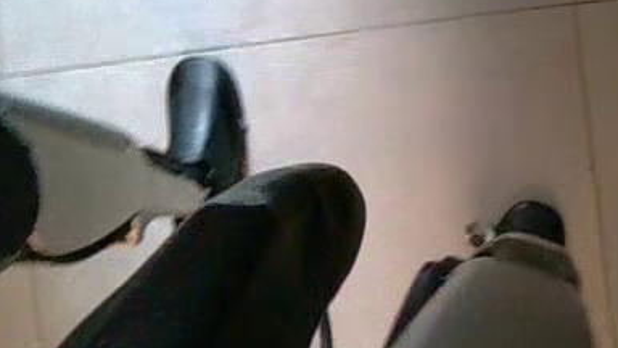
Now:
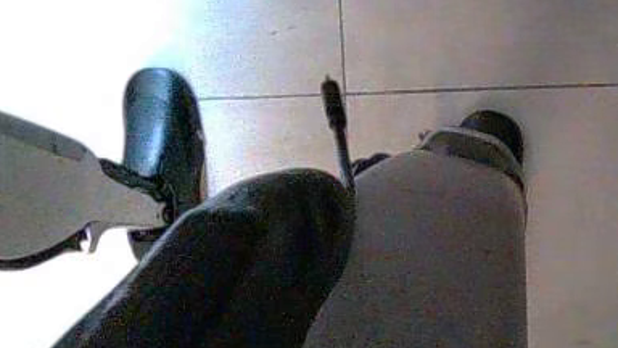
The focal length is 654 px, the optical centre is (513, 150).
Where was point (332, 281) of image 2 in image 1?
on the gripper
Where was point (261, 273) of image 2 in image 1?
on the gripper
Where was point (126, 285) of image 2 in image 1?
on the gripper
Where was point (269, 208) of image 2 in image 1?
on the gripper
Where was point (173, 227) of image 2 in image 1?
on the gripper
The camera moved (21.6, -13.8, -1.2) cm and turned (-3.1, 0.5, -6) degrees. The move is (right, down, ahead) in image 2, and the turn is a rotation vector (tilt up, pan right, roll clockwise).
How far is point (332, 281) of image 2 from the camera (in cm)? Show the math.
Match in image 1: it moves with the camera, so can't triangulate
Estimated depth ≈ 9.2 cm
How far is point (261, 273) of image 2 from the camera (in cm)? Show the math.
Match in image 1: it moves with the camera, so can't triangulate
Estimated depth ≈ 7.4 cm
